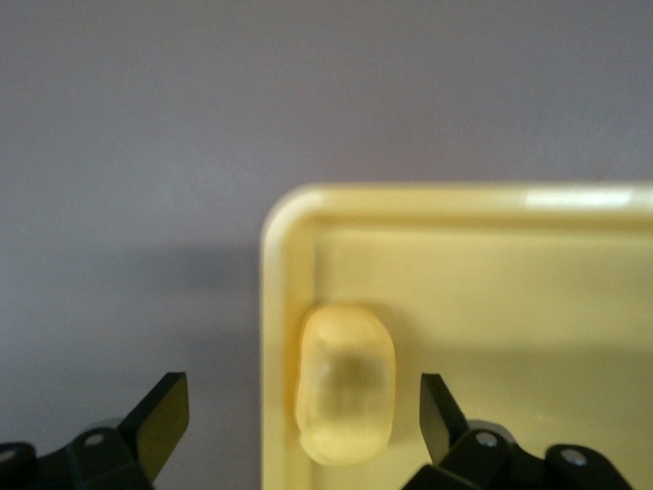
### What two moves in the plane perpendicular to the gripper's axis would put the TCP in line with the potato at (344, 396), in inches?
right by 0.7 in, down by 1.2 in

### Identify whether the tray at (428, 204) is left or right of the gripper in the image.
right

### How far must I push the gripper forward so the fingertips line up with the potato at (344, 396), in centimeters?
6.6 cm

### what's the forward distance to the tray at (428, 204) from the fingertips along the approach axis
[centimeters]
7.0 cm

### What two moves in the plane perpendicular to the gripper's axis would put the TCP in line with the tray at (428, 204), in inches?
right by 2.6 in, up by 3.2 in

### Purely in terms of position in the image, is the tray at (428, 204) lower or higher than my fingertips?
higher

